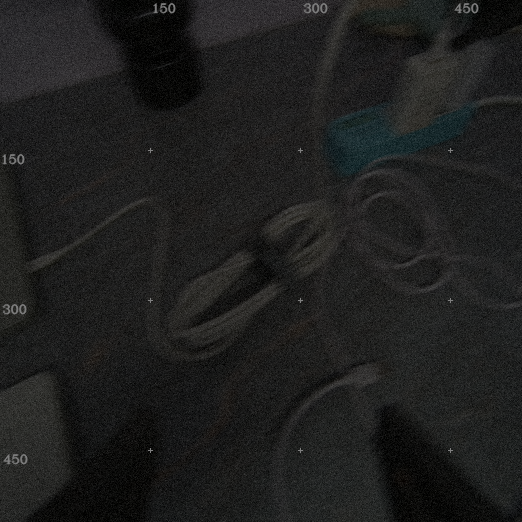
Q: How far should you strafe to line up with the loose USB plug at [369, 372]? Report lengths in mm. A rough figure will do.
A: Should be 81 mm to the right.
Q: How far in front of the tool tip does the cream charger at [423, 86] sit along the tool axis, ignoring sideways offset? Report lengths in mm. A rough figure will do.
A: About 225 mm.
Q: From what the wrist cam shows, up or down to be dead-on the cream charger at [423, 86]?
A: Move up in the image.
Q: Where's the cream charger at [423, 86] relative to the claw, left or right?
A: The cream charger at [423, 86]? right.
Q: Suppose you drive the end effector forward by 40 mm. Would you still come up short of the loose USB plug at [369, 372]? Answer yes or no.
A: Yes.
